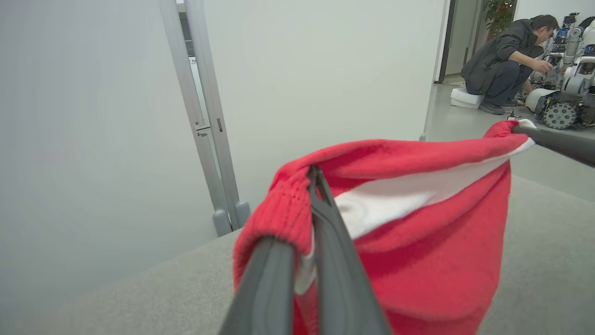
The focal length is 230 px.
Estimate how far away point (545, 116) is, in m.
2.04
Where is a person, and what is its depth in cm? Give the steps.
Position in the image: (502, 61)
Opposite edges: (495, 36), (528, 76)
Apparent span = sqrt((528 - 495)^2 + (76 - 36)^2) = 52 px
True span: about 53.1 cm
Depth = focal length * true span / apparent span = 230 * 53.1 / 52 = 234.9 cm
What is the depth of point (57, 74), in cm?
40.1
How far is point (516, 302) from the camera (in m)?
0.24
